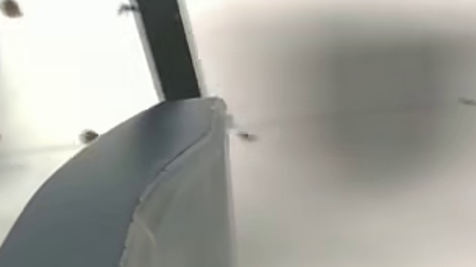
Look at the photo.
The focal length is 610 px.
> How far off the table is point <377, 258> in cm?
Its height is 0.0 cm.
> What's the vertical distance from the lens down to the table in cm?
The camera is at 23.8 cm.
